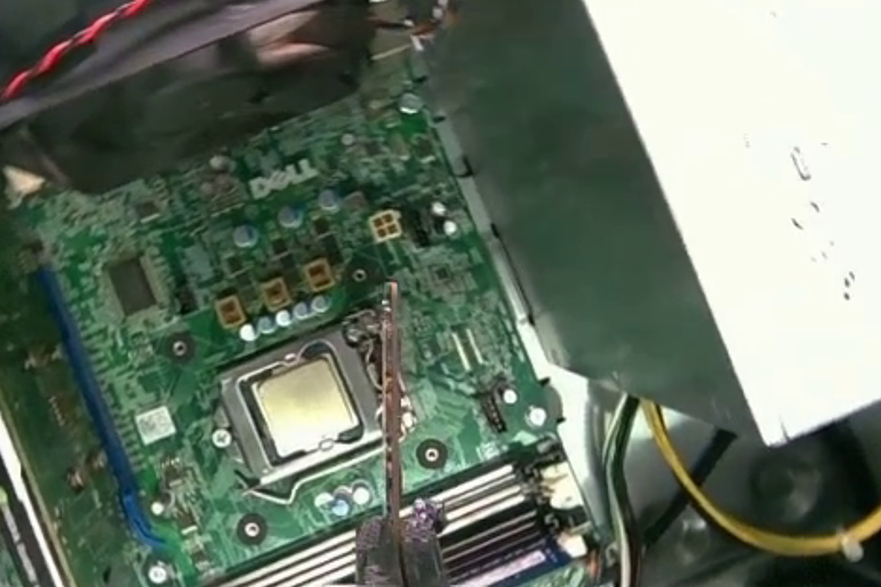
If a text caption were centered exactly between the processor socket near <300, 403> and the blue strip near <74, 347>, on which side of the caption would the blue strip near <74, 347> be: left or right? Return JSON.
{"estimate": "left"}
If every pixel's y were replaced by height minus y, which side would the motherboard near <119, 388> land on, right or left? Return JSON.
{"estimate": "left"}
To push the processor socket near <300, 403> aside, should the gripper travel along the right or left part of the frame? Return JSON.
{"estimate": "left"}
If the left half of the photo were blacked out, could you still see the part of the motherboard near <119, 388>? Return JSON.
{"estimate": "no"}
